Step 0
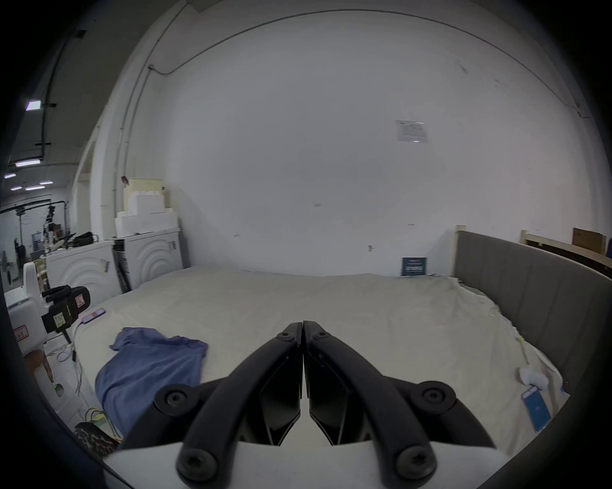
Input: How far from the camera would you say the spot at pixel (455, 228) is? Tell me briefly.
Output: About 93.3 centimeters.
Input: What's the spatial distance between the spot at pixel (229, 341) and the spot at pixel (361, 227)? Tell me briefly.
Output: About 97.1 centimeters apart.
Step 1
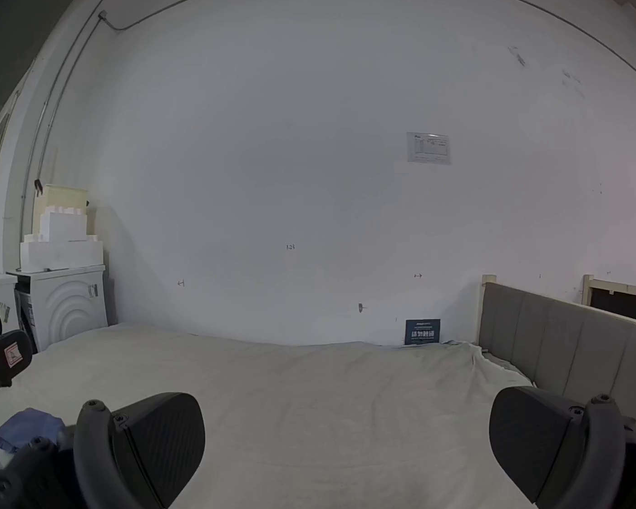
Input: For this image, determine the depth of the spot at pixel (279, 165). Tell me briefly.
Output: About 124.5 centimeters.
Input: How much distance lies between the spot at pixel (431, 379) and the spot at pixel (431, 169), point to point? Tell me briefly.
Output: About 95.7 centimeters, straight-line.
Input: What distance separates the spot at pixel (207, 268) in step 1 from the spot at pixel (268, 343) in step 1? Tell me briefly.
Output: The distance is about 50.8 centimeters.
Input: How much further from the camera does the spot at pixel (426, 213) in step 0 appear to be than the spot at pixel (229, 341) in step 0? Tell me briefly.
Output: The gap is 49.5 centimeters.
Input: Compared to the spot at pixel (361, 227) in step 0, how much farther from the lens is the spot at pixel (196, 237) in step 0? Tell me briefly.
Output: Roughly 34.8 centimeters.
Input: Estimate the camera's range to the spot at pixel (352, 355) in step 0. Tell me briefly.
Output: About 6.7 centimeters from the camera.
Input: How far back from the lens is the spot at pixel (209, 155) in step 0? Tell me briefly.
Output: I'd estimate 130.5 centimeters.
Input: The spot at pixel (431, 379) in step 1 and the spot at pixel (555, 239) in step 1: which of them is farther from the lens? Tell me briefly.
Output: The spot at pixel (555, 239) in step 1, by depth.
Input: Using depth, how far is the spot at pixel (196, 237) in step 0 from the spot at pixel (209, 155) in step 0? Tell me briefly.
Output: Somewhere around 74.3 centimeters.
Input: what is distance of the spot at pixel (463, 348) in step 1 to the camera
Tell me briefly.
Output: Close to 97.4 centimeters.
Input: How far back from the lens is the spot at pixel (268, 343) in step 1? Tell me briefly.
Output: Roughly 125.8 centimeters from the viewpoint.
